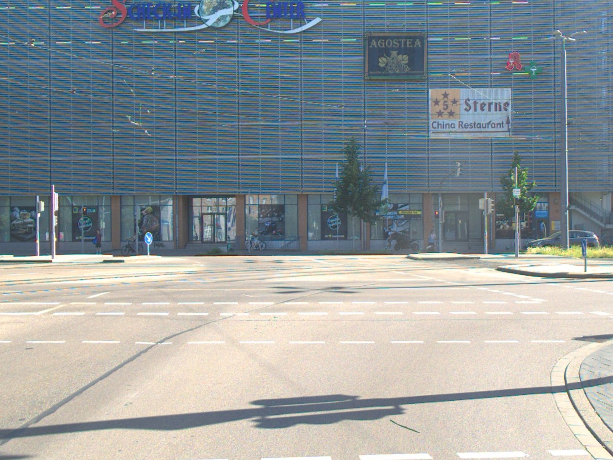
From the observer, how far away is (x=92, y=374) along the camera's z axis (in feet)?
25.7

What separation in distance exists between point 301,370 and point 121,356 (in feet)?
7.63

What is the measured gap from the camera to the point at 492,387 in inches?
287

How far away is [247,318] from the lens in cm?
1236

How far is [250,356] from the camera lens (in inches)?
352

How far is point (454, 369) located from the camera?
822 centimetres

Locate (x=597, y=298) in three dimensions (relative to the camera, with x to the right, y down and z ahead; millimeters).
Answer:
(6350, 1425, 15784)

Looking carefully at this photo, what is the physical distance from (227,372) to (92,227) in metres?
59.1

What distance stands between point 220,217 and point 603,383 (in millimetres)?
59480

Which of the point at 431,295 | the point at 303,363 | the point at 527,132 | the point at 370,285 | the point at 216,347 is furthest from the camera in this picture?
the point at 527,132

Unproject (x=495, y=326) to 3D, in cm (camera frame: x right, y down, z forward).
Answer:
(299, 146, 1151)

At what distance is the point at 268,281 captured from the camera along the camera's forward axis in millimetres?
20312

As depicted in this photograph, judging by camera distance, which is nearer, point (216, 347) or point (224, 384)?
point (224, 384)

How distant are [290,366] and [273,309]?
544cm

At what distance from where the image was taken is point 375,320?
40.1 ft

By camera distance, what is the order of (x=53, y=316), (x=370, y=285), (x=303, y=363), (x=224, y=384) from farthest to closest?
(x=370, y=285)
(x=53, y=316)
(x=303, y=363)
(x=224, y=384)

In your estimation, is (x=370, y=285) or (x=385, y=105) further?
(x=385, y=105)

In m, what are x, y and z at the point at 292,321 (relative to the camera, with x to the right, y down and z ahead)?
(-0.23, 1.42, 12.03)

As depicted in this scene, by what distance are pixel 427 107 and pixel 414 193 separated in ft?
23.3

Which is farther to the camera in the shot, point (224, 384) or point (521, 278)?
point (521, 278)

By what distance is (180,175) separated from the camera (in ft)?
208

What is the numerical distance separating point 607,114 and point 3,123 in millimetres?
51517

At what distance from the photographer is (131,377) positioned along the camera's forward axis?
25.0 ft
